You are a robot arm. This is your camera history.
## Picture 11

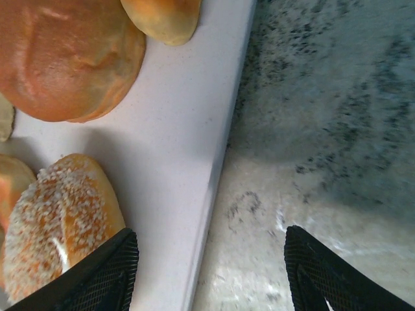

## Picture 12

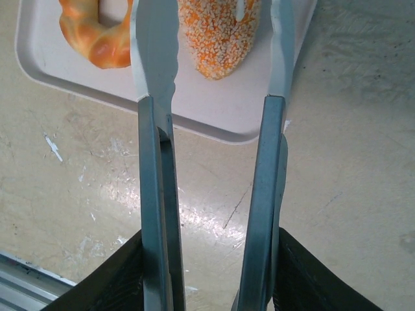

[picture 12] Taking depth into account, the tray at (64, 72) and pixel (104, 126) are 69 mm apart.
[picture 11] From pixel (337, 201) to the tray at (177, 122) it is 84 mm.
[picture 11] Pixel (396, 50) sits 93 mm from the camera.
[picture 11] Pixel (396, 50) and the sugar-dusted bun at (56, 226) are 165 mm apart.
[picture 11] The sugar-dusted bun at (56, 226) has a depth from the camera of 123 mm.
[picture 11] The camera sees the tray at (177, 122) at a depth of 135 mm.
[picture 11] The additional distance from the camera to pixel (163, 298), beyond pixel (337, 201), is 45 mm.
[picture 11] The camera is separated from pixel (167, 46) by 133 mm.
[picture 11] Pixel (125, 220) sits 159 mm from the camera.
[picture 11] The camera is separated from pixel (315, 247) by 73 mm.
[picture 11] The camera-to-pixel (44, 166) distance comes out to 188 mm.
